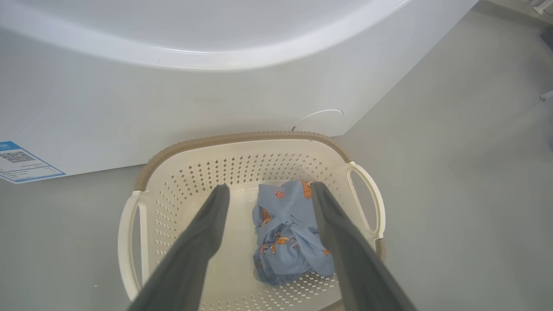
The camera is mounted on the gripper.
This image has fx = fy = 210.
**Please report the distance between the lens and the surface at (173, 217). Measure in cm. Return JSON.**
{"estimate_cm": 29.2}

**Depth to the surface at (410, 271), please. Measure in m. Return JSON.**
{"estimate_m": 0.370}

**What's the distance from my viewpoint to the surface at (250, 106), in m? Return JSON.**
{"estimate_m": 0.281}

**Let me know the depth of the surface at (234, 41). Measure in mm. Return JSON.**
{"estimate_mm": 205}

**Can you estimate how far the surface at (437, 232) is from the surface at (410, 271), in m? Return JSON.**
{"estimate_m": 0.114}

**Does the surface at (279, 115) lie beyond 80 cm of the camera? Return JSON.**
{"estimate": false}

